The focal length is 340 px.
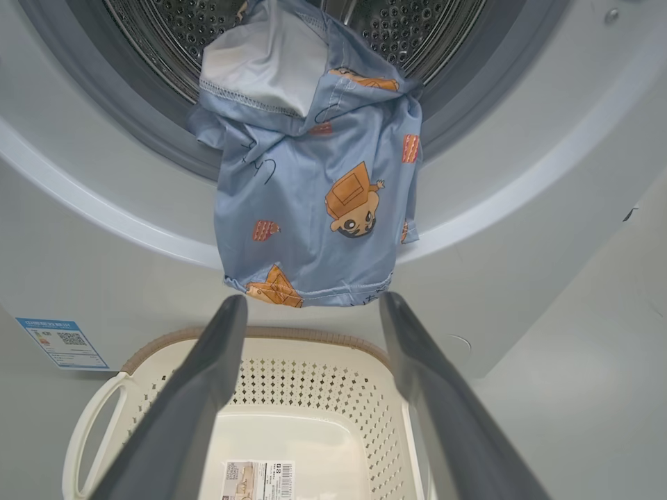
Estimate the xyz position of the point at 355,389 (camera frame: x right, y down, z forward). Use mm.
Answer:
(23, 160, 399)

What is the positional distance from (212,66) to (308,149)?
8.4 centimetres

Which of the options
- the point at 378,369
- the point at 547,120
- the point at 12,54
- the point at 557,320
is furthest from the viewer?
the point at 557,320

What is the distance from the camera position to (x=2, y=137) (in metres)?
0.210

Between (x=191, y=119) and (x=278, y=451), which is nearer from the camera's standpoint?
(x=191, y=119)

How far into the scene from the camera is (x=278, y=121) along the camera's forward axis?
0.741 ft

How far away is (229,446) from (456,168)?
1.261 ft

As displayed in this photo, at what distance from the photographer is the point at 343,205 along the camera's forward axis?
249 mm

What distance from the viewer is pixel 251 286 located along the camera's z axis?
0.879ft

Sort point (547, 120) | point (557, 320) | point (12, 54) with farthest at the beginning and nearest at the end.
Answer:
point (557, 320)
point (547, 120)
point (12, 54)

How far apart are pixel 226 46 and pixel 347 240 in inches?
6.35

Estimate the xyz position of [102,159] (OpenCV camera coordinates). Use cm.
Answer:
(-17.6, -6.9, 24.1)

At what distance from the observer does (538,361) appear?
21.98 inches

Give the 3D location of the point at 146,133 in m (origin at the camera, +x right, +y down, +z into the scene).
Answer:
(-0.133, -0.083, 0.229)

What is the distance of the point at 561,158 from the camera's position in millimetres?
258

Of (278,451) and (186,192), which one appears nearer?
(186,192)

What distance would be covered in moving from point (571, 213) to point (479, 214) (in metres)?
0.071

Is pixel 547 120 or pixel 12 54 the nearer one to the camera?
pixel 12 54

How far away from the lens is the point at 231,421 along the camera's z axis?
0.410 metres

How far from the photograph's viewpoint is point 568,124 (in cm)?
24.7

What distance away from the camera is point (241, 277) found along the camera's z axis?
27.0cm

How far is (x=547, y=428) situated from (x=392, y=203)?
437 mm

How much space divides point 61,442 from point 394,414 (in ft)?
1.285
